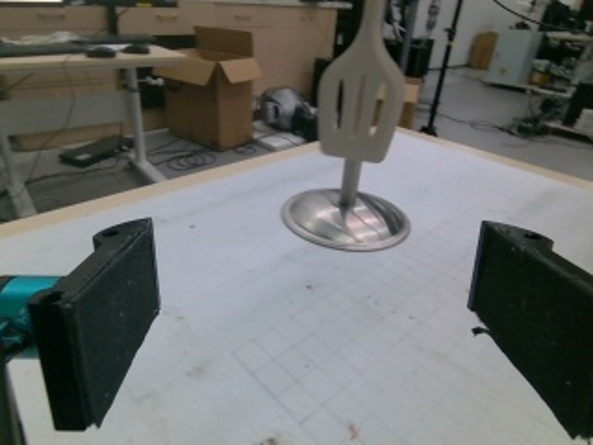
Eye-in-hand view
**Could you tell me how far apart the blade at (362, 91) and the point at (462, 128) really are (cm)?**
312.2 centimetres

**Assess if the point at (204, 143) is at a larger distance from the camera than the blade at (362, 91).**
Yes

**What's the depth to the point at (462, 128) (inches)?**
126.4 inches

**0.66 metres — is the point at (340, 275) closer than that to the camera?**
Yes

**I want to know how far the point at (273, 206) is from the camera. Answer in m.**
0.494 metres

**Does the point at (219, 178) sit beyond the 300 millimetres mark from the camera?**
Yes

